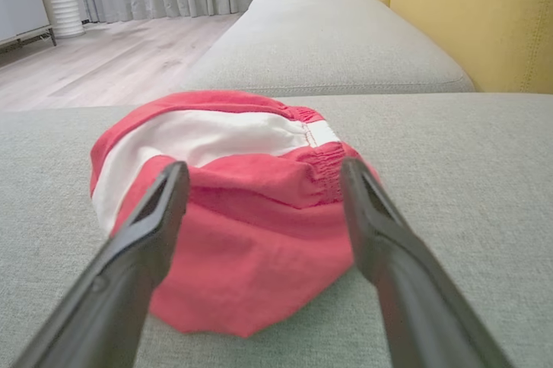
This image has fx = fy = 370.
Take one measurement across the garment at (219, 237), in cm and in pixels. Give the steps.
Real size ≈ 13.4 cm
Edges: (213, 330), (229, 91)
Apparent size = √((229 - 213)² + (330 - 91)²) = 240 px
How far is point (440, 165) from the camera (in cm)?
31.0
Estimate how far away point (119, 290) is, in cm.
7.0
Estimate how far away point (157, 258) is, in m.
0.084
